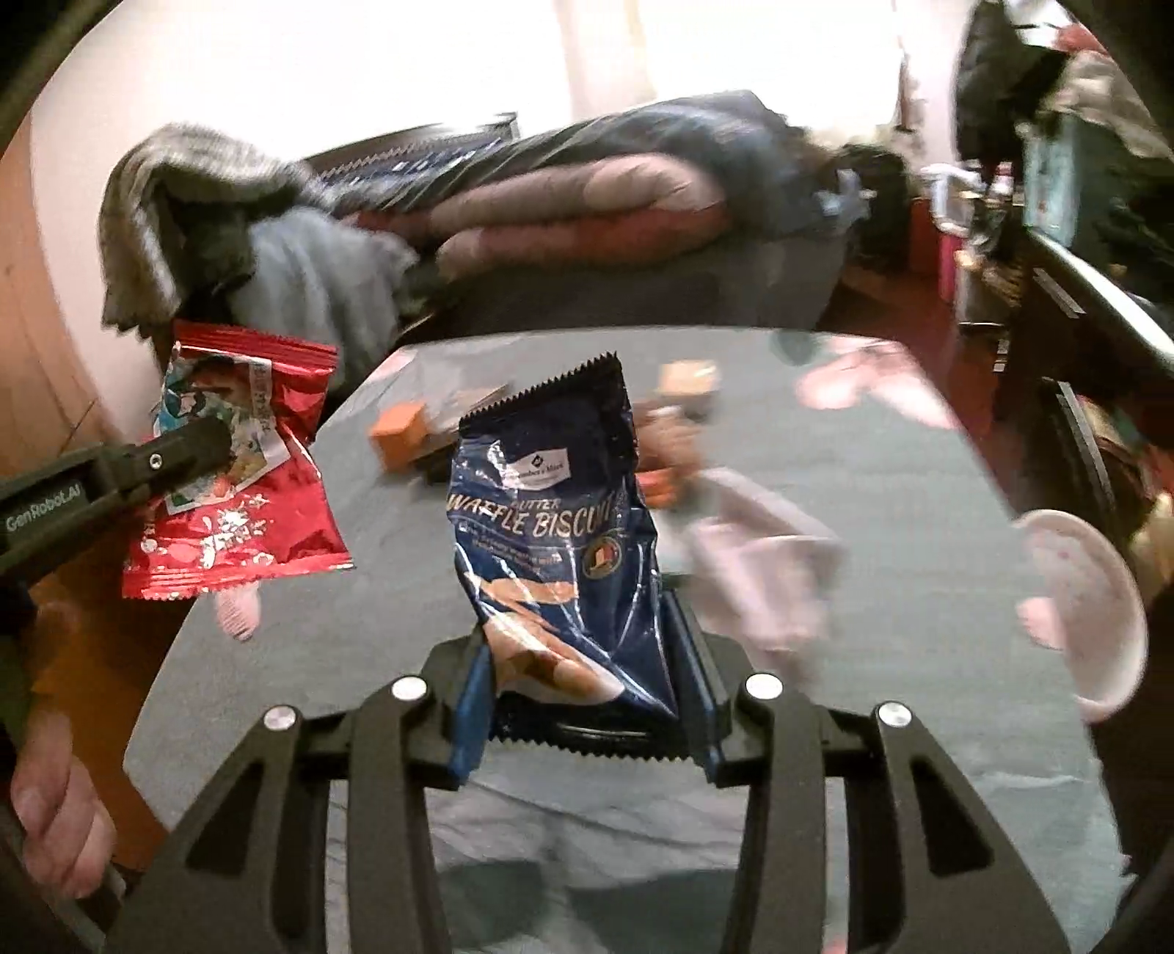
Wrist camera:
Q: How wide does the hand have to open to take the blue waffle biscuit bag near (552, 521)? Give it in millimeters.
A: Looks like 58 mm.
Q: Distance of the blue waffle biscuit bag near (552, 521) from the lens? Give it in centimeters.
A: Looks like 14 cm.
